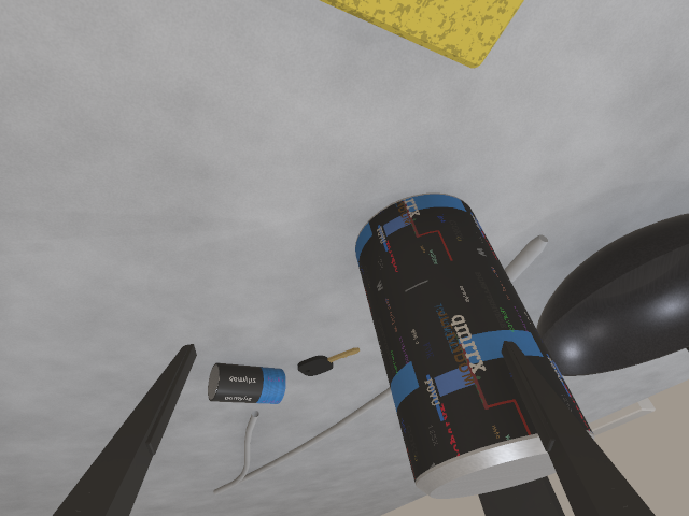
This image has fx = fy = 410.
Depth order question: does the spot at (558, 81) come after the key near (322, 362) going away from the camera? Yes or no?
no

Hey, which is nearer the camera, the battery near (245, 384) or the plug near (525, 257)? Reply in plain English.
Comparing the battery near (245, 384) with the plug near (525, 257), the nearer to the camera is the plug.

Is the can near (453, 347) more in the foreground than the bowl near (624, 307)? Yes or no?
yes

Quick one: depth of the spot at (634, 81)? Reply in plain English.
Seen from the camera, the spot at (634, 81) lies at a depth of 17.6 centimeters.

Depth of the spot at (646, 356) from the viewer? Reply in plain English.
The camera is separated from the spot at (646, 356) by 33.3 centimeters.

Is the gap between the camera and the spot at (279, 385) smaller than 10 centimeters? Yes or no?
no

